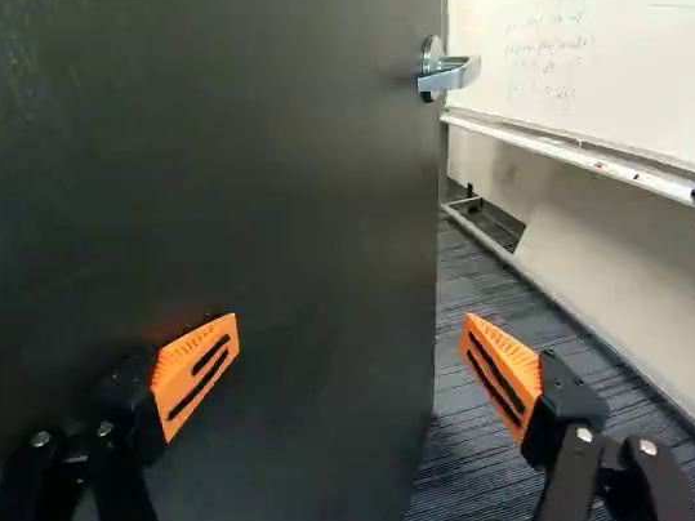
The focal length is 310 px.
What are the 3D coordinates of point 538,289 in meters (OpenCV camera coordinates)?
(0.878, 0.132, 1.447)

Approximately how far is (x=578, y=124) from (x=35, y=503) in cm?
126.2

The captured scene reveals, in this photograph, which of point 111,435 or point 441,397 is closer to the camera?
point 111,435

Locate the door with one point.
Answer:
[174,125]

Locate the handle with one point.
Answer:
[446,76]

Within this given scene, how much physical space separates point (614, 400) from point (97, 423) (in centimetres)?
134.2

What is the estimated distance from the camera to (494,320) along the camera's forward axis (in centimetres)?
133.0

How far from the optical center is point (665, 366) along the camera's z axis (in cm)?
94.6

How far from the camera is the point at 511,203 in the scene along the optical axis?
180.2 cm

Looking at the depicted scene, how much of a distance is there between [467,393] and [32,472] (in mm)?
1184

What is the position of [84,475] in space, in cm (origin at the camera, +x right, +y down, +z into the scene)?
(-9.2, 7.5, 10.3)

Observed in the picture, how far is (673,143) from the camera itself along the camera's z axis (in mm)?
706

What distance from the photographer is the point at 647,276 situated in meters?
0.96

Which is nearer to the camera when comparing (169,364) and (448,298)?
(169,364)

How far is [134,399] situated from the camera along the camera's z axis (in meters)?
0.11

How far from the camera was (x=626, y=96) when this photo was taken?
0.79m

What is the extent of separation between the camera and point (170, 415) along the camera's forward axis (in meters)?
0.13

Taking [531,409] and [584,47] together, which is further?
[584,47]

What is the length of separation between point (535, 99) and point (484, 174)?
940 millimetres
